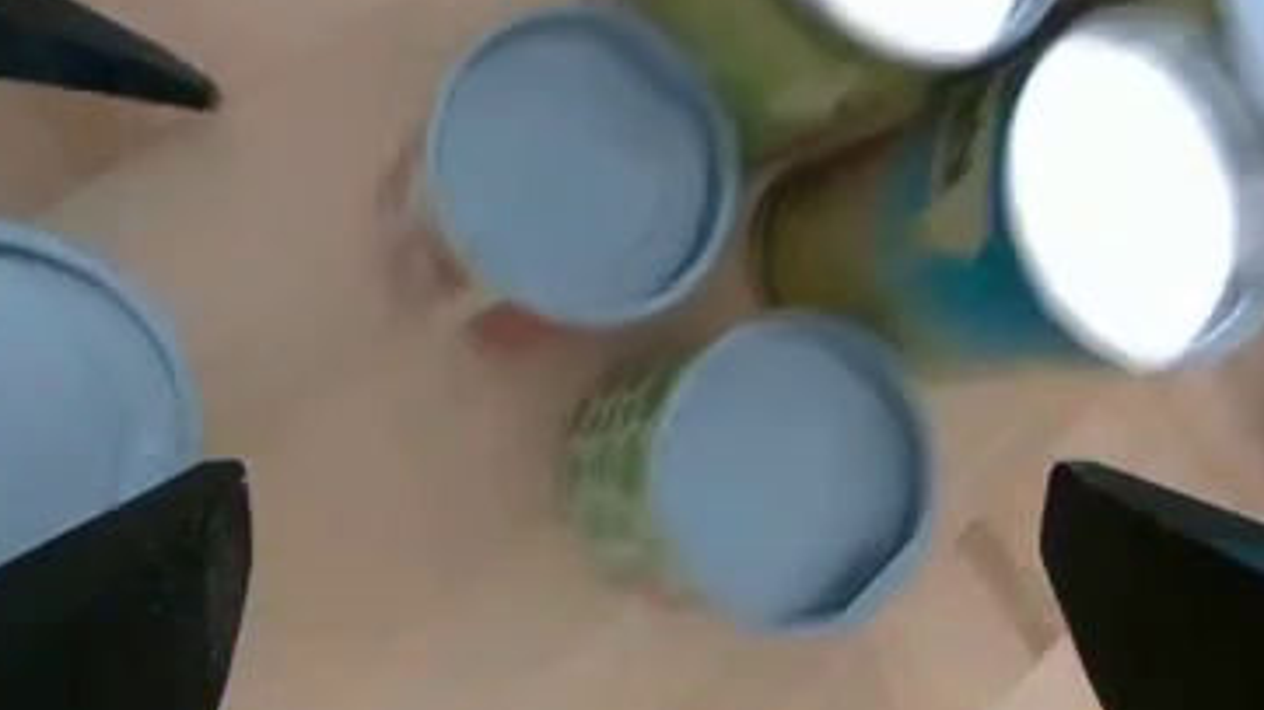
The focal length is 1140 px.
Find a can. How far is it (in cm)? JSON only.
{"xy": [751, 477], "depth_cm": 22.7}
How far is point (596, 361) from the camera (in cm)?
27.7
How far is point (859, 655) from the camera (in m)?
0.336
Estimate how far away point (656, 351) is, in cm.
28.2
